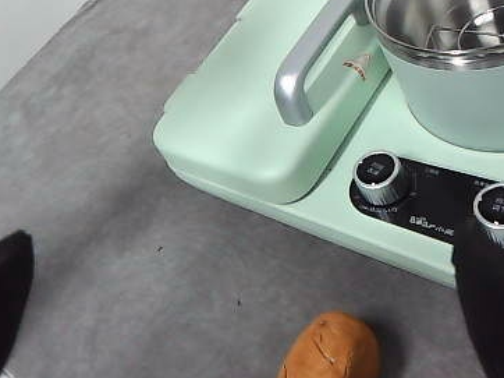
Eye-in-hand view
depth of the griddle handle ... 45.7cm
left or right the griddle handle ... right
